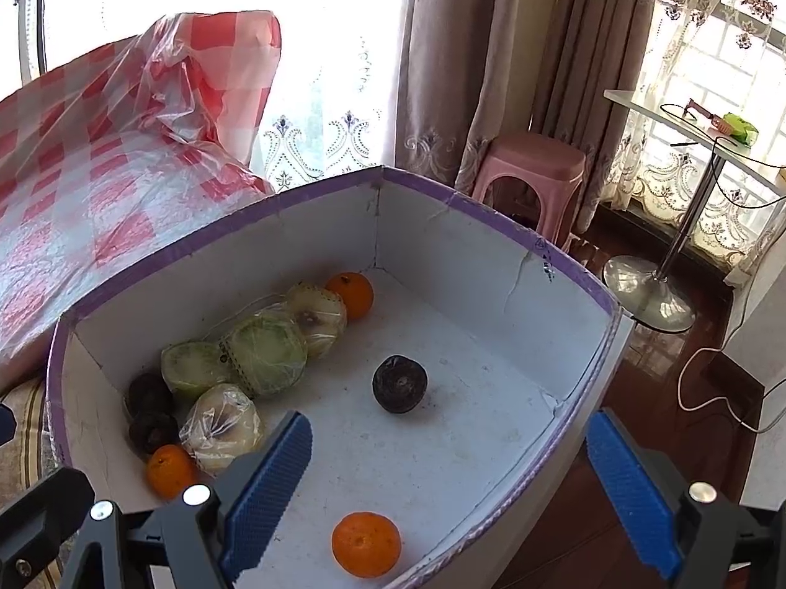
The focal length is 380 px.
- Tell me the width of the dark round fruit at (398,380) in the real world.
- Probably around 4 centimeters.
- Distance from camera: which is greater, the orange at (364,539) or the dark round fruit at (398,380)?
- Farther: the dark round fruit
